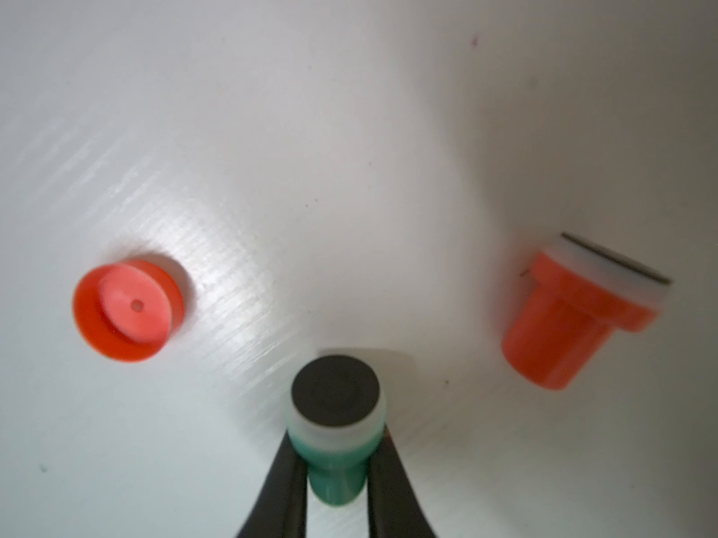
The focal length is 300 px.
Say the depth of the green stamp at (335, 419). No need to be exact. about 8cm
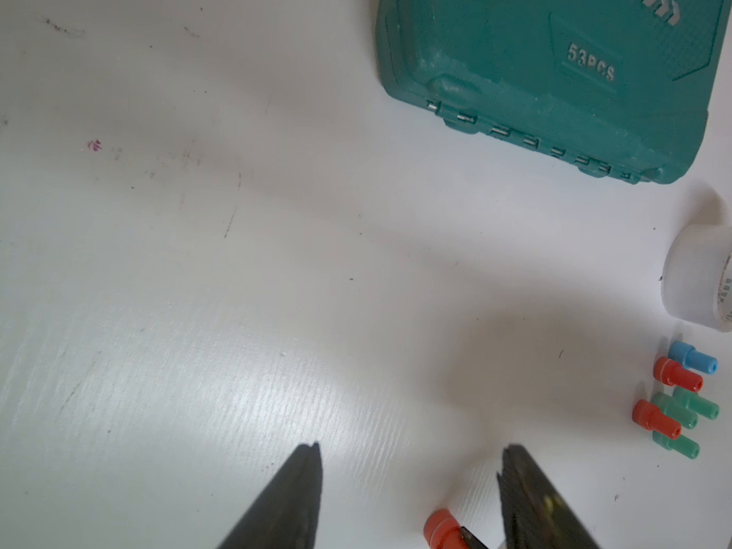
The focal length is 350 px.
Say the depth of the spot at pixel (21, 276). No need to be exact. about 16cm
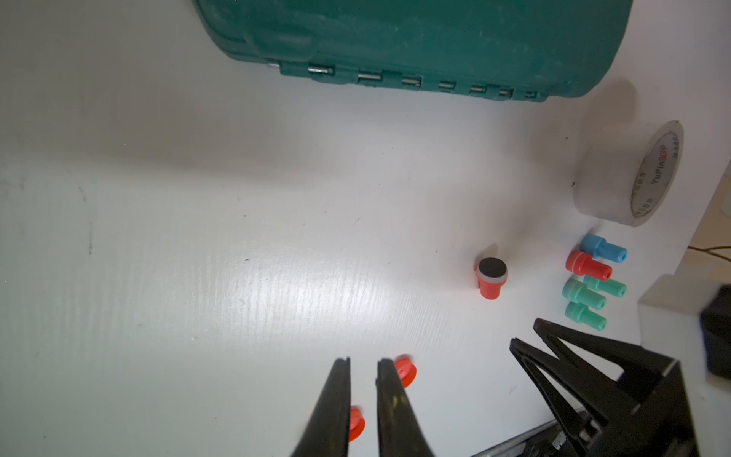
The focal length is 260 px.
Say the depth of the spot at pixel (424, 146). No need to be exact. about 18cm
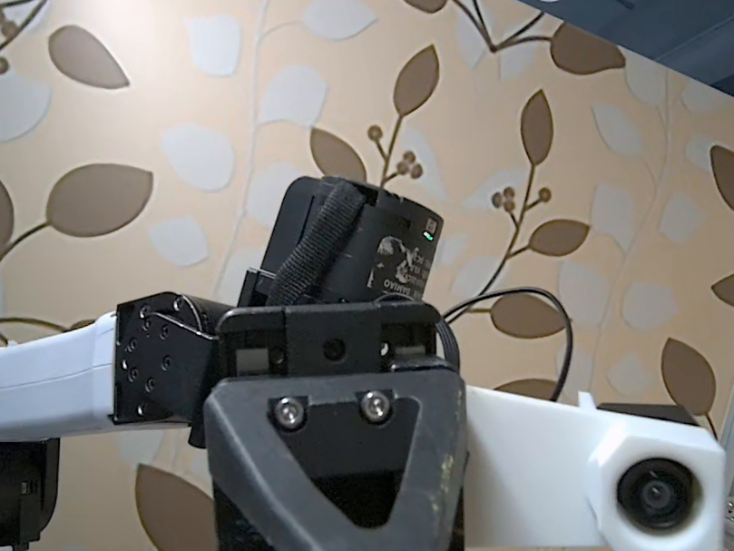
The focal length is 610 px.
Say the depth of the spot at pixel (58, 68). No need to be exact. about 69cm
